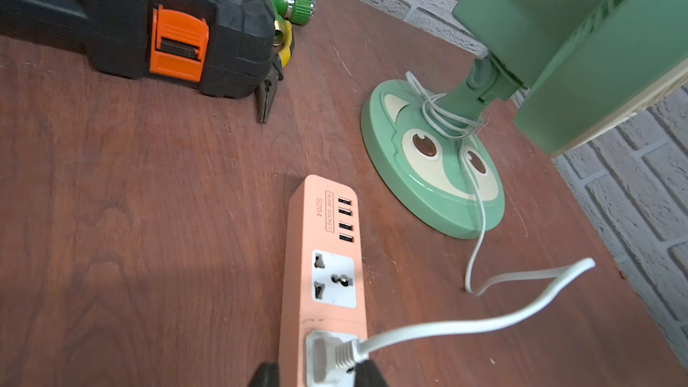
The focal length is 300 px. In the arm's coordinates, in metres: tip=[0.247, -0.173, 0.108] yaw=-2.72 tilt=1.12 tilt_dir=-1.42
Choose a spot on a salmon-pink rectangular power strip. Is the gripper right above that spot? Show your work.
Salmon-pink rectangular power strip: pixel (324, 286)
Going straight down, the gripper lands at: (229, 386)
Offset right in the picture ≈ 0.042 m
Offset up in the picture ≈ 0.050 m
Picture right, in the arm's axes = (cos(yaw), sin(yaw)) = (cos(-2.72), sin(-2.72)) = (-0.912, -0.409)
Picture up, in the arm's axes = (-sin(yaw), cos(yaw)) = (0.409, -0.912)
Move = offset right × picture right + offset up × picture up = 0.042 × (-0.912, -0.409) + 0.050 × (0.409, -0.912) = (-0.018, -0.063) m
Goal = tip + move = (0.247, -0.173) + (-0.018, -0.063) = (0.229, -0.236) m
Length of the move = √((-0.018)² + (-0.063)²) = 0.066 m
Lined up (within 0.02 m)? 0.066 ≥ 0.02, so no
